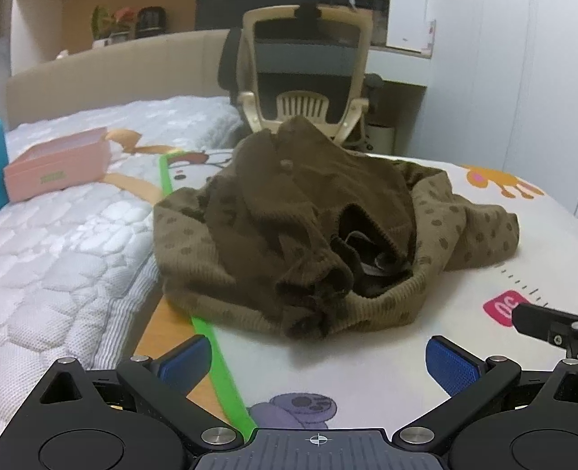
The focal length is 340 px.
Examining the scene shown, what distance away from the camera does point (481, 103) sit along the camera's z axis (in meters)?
1.081

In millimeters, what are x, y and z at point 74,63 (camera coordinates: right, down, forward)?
(-1099, -883, 1299)

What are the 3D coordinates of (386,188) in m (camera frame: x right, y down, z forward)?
(0.111, -0.055, 0.376)

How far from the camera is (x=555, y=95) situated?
2.216 ft

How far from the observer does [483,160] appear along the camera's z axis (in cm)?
110.2

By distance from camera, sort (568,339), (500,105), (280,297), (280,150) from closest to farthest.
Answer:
1. (568,339)
2. (280,297)
3. (280,150)
4. (500,105)

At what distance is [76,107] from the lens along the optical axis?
4.599 ft

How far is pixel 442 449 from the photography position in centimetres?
5.5

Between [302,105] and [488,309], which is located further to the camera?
[302,105]

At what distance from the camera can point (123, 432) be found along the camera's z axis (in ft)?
0.184

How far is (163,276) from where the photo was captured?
25.6 centimetres

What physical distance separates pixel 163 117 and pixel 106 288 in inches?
34.47

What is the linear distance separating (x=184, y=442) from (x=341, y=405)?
0.136m

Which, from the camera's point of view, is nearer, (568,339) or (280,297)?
(568,339)

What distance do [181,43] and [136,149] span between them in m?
0.985

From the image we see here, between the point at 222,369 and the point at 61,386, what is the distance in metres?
0.130

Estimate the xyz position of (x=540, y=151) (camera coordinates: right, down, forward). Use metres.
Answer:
(0.737, -0.267, 0.781)

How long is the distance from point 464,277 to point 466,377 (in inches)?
8.53

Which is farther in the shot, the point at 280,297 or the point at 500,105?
the point at 500,105

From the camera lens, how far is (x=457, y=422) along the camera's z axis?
0.194 ft

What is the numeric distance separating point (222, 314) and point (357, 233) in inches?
4.71

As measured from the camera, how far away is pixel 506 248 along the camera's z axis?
0.313 metres

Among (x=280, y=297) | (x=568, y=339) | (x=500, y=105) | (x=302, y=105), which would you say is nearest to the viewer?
(x=568, y=339)
